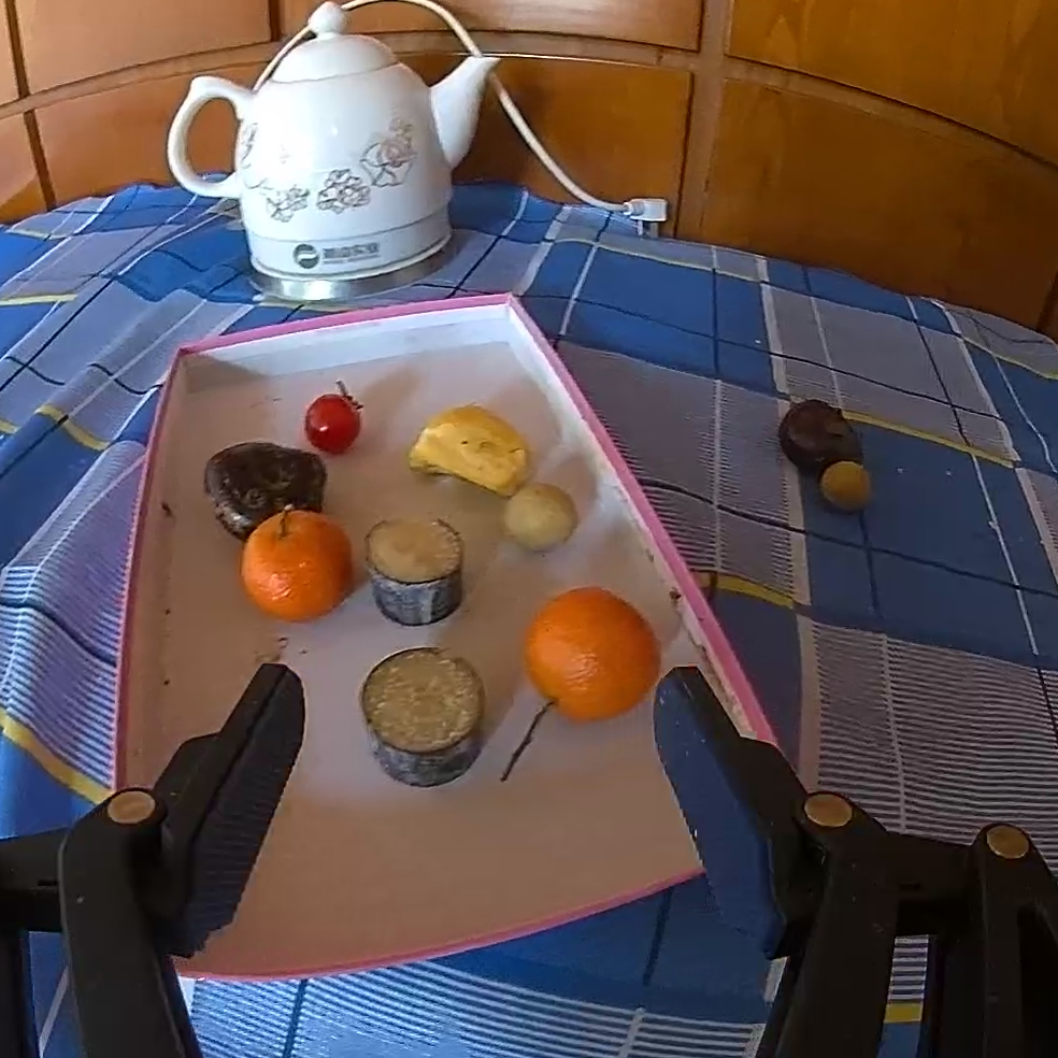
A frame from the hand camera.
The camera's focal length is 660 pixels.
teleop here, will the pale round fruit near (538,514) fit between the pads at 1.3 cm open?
no

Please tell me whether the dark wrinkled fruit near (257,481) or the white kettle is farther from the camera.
white kettle

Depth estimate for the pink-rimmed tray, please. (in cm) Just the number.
16.8

